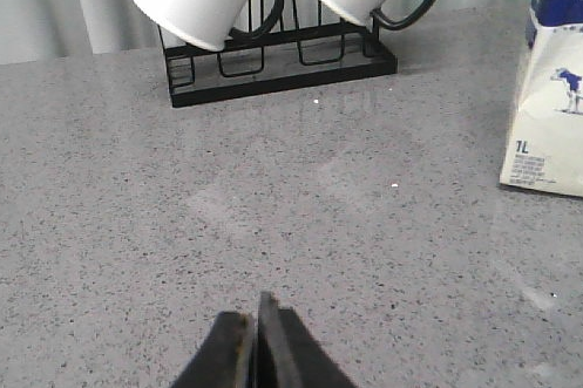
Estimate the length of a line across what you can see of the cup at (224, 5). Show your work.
Actual span ≈ 12.9 cm
Endpoints: (136, 5), (283, 5)
Apparent span = 283 - 136 = 147 px
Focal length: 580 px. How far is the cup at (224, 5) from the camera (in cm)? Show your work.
Depth = focal length · actual span / apparent span = 580 · 12.9 / 147 = 50.9 cm
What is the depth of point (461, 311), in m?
0.31
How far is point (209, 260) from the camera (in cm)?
36.4
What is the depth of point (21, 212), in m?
0.43
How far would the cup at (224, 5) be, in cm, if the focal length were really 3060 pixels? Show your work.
Depth = focal length · actual span / apparent span = 3060 · 12.9 / 147 = 268.5 cm
